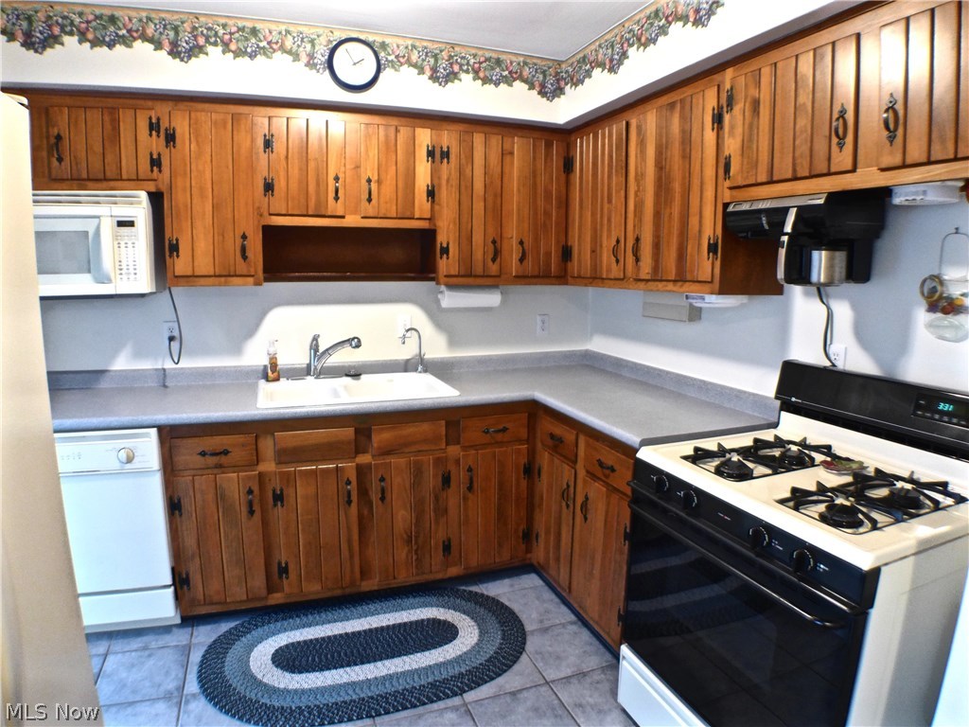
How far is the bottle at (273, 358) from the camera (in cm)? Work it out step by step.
Edge pixels: (272, 340), (272, 382)
Physical span ≈ 18.5 cm
Apparent span = 382 − 340 = 42 px
Focal length ≈ 670 px
Depth = focal length × physical span ÷ apparent span = 670 × 18.5 ÷ 42 = 295.1 cm
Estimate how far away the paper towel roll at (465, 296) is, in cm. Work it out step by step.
Edge pixels: (437, 297), (501, 297)
Physical span ≈ 30.0 cm
Apparent span = 501 − 437 = 64 px
Depth = focal length × physical span ÷ apparent span = 670 × 30.0 ÷ 64 = 314.1 cm
